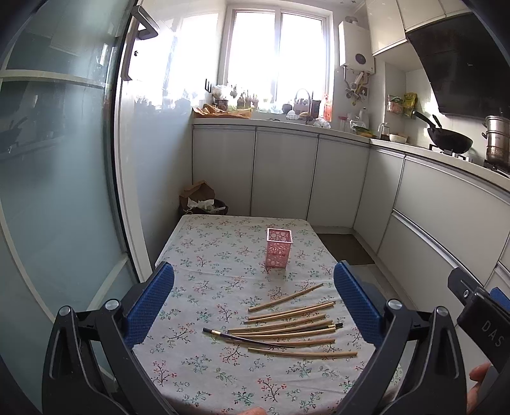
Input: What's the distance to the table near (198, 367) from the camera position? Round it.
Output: ~0.27 metres
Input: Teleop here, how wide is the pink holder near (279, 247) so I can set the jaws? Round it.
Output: ~0.07 metres
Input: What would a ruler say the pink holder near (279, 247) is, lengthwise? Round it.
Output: ~0.13 metres
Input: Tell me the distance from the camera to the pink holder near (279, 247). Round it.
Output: ~0.57 metres
